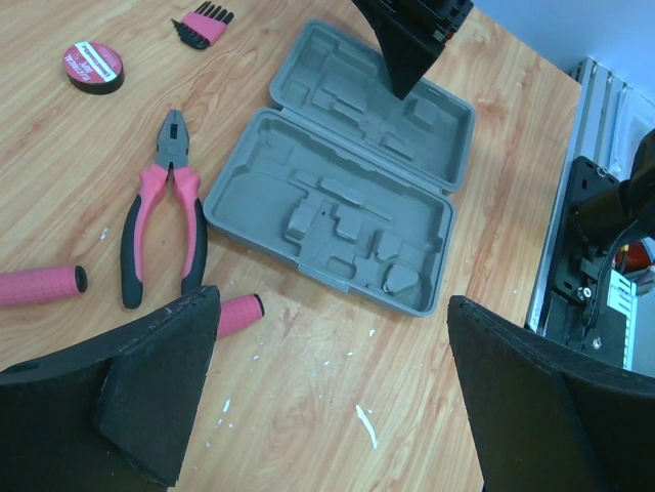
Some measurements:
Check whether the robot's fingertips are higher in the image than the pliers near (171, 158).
No.
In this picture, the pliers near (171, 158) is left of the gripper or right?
Left.
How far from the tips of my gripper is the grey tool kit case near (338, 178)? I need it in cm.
About 23.2 centimetres.
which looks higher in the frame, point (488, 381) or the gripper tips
The gripper tips.
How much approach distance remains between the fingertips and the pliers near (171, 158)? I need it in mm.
About 167 millimetres.
